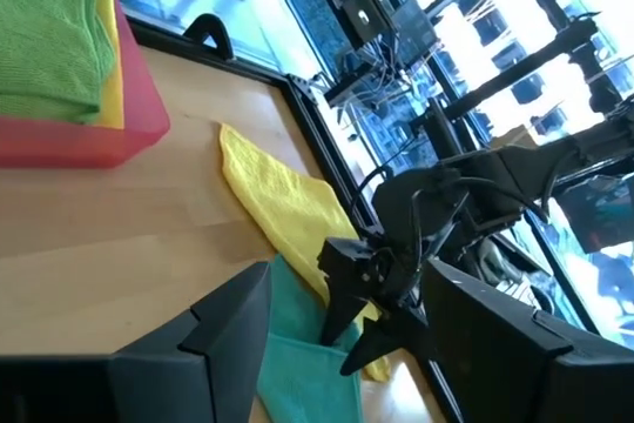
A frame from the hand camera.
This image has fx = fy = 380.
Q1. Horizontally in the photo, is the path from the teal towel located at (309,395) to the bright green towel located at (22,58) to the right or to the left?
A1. left

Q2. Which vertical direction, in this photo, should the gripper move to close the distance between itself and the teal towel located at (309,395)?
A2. down

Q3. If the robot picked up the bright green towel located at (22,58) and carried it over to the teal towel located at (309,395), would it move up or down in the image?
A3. down

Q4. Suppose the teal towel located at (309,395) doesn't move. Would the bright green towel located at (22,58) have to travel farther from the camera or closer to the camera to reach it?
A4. farther

